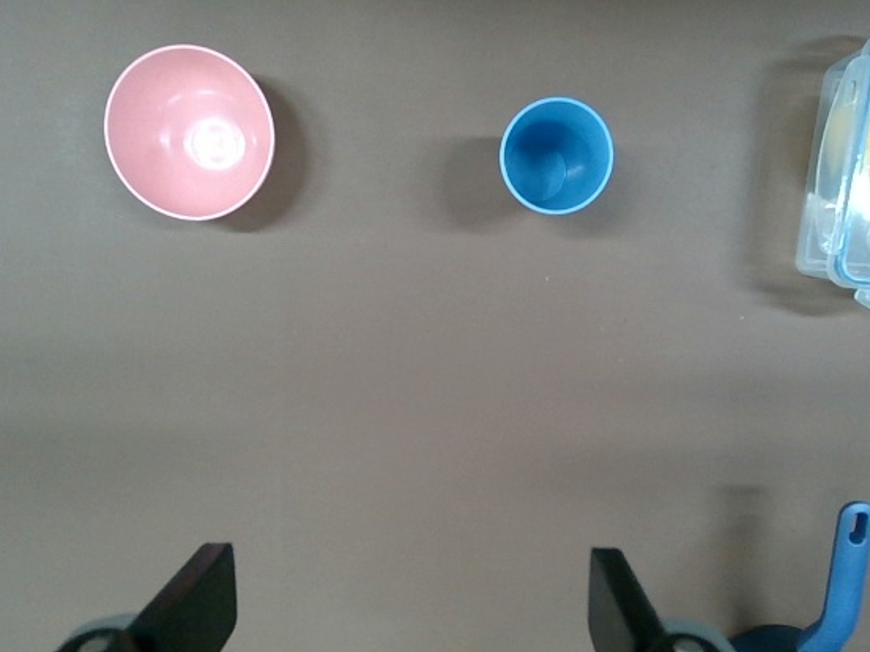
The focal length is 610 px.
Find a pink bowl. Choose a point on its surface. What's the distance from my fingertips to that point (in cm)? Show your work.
Where the fingertips would meet: at (417, 561), depth ≈ 16.4 cm
Pink bowl: at (189, 131), depth ≈ 52.5 cm
Ahead = object depth - fingertip depth = 52.5 - 16.4 = 36.1 cm
Right of the fingertips ≈ -22.1 cm
Down from the fingertips ≈ -24.0 cm
Total distance = √(ahead² + right² + down²) = √(36.1² + (-22.1)² + (-24.0)²) = 48.7 cm
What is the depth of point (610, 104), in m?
0.540
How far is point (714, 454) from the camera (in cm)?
59.5
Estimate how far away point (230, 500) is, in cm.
59.1
